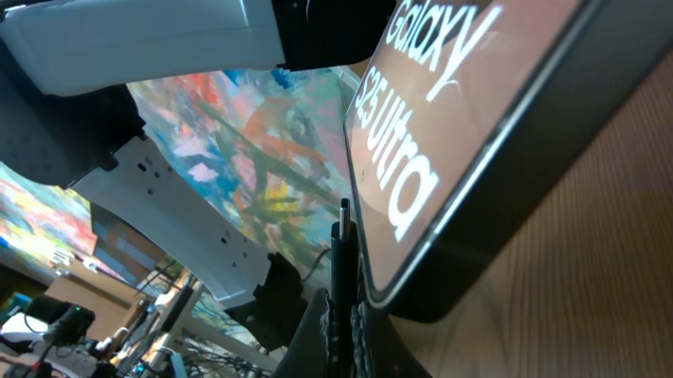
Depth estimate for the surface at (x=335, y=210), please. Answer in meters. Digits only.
1.25
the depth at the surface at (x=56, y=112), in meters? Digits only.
0.24
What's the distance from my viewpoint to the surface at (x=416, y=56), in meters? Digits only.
0.06
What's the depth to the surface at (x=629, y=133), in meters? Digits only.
0.32
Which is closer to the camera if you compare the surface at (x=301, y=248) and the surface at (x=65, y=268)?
surface at (x=301, y=248)
